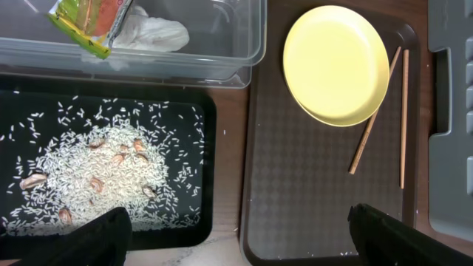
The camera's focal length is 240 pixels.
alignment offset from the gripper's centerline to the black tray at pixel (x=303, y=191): right 98 millimetres, then down 165 millimetres
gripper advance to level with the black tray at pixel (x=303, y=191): 216 millimetres
